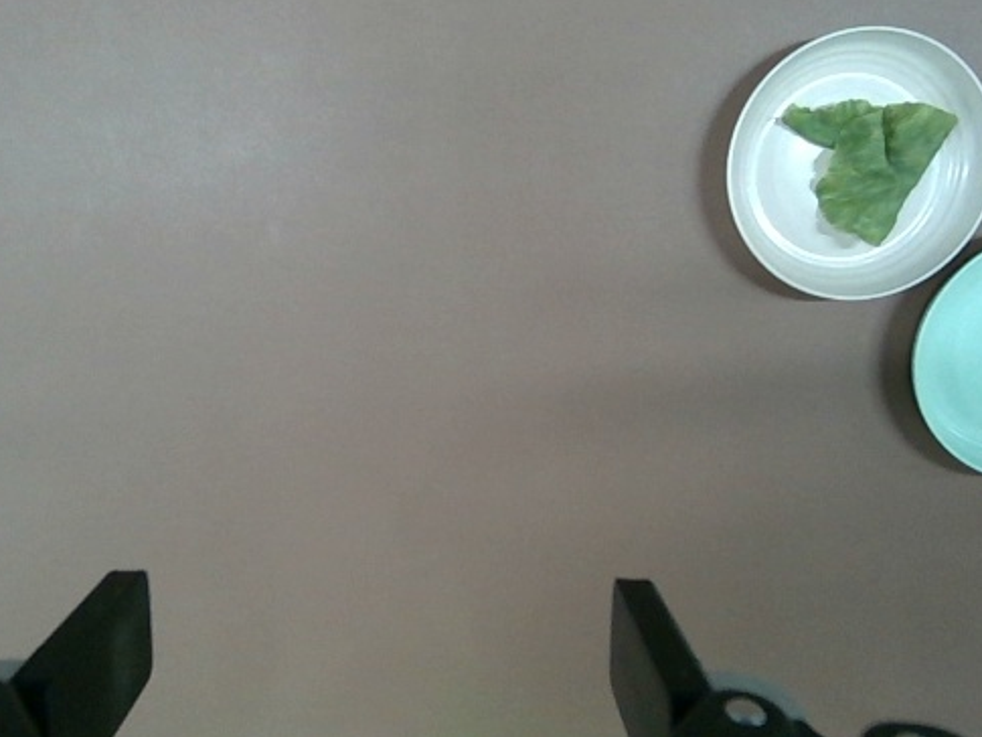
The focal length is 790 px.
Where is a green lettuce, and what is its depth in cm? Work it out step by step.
Position in the image: (885, 144)
Edge pixels: (791, 108), (915, 183)
Size in the image = sqrt((915 - 791)^2 + (183 - 108)^2) = 145 px
Physical size ≈ 10.8 cm
Distance = focal length * physical size / size in the image = 790 * 10.8 / 145 = 58.8 cm
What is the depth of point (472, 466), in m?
0.64
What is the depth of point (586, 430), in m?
0.63
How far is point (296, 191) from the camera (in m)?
0.61
